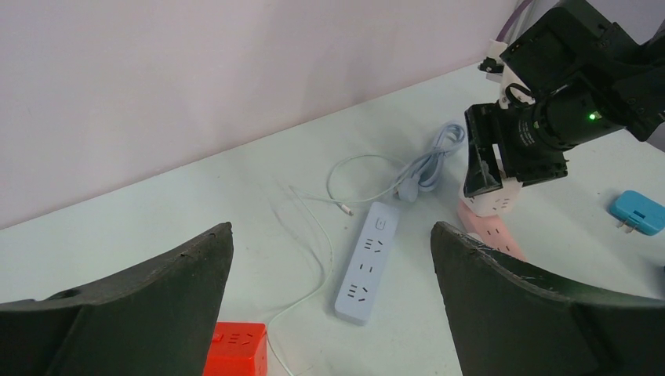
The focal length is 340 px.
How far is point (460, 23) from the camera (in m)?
0.696
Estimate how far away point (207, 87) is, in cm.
51.4
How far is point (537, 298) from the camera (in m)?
0.071
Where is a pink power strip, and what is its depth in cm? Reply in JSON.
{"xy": [488, 226], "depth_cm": 46.9}
